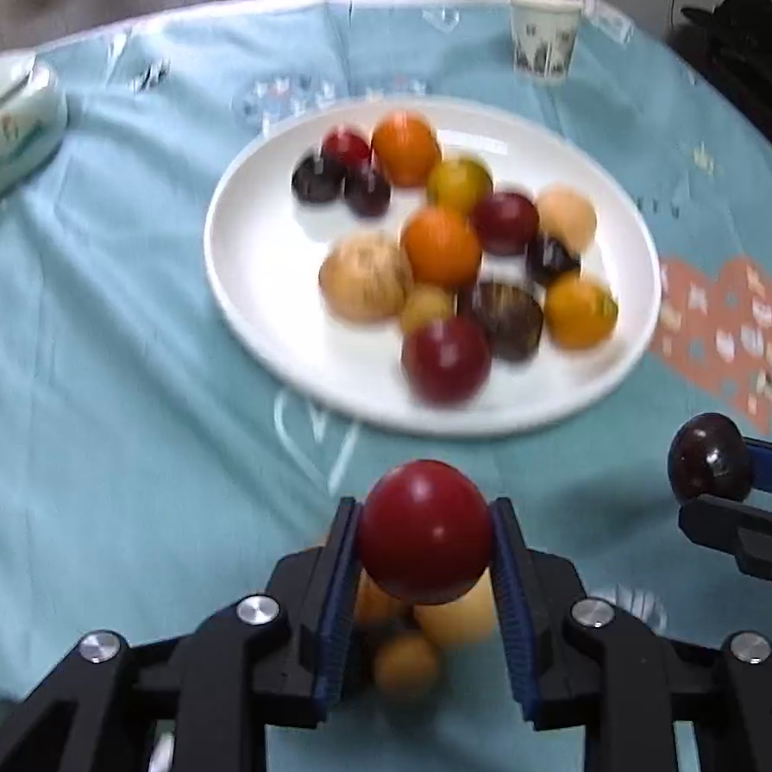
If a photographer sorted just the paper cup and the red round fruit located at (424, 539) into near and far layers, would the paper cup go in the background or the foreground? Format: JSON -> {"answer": "the background"}
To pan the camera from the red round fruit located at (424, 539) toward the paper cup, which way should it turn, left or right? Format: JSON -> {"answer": "right"}
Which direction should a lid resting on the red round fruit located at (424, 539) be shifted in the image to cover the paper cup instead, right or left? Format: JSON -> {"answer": "right"}
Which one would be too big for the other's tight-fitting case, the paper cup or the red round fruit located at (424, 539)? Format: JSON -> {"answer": "the paper cup"}
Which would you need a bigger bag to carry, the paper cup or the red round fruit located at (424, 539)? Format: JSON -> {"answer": "the paper cup"}
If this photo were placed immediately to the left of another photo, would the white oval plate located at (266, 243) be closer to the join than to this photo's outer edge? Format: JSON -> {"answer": "no"}
